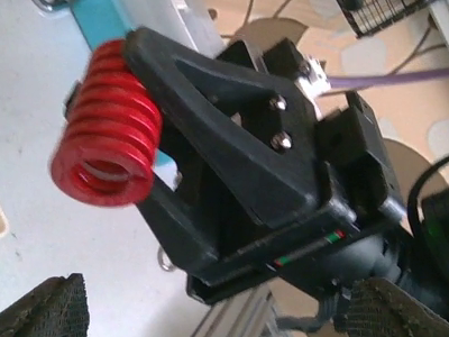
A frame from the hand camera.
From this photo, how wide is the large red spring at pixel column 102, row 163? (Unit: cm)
Close to 3 cm.
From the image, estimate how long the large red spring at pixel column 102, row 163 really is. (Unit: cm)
I make the large red spring at pixel column 102, row 163 about 4 cm.
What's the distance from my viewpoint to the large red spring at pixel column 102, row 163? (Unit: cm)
About 13 cm from the camera.
